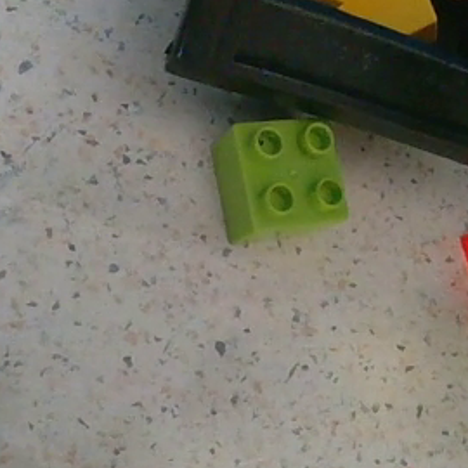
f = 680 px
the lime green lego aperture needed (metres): 0.036
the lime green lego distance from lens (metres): 0.192
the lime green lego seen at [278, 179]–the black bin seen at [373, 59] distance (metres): 0.041
